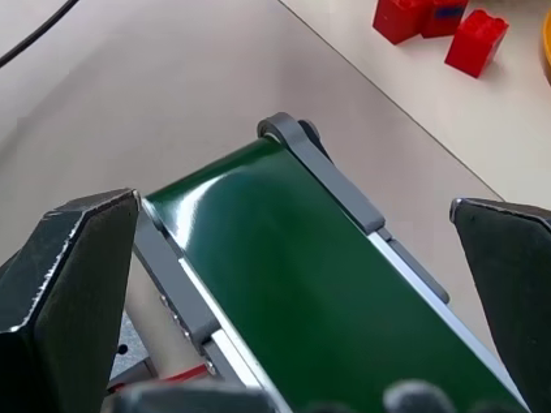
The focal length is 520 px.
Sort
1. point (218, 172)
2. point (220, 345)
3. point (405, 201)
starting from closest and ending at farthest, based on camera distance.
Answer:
point (220, 345)
point (218, 172)
point (405, 201)

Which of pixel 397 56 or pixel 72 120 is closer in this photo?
pixel 72 120

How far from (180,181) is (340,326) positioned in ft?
0.365

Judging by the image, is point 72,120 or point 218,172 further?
point 72,120

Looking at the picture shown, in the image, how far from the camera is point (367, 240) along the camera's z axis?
252mm

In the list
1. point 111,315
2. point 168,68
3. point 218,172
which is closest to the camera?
point 111,315

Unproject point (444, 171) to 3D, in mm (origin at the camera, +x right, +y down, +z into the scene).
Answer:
(119, -25, 364)

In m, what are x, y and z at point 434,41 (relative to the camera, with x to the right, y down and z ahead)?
(0.136, -0.142, 0.435)

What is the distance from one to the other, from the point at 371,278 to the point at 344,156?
14.2cm

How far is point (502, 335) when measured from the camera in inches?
3.49

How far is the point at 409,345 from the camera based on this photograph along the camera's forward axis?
0.738ft

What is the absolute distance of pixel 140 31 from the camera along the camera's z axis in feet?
1.388

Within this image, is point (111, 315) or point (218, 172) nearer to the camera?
point (111, 315)

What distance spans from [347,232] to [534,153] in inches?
7.96

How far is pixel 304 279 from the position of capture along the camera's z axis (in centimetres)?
23.9

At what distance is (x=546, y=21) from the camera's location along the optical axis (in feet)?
1.397

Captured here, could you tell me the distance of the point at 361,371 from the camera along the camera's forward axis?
8.57 inches

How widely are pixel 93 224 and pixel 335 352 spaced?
166 mm

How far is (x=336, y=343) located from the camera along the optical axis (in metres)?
0.224

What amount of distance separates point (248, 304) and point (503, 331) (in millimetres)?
154

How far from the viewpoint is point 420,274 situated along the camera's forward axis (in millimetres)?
244

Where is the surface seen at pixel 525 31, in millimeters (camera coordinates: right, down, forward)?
(220, -153, 447)

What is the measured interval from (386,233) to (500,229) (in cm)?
16.9
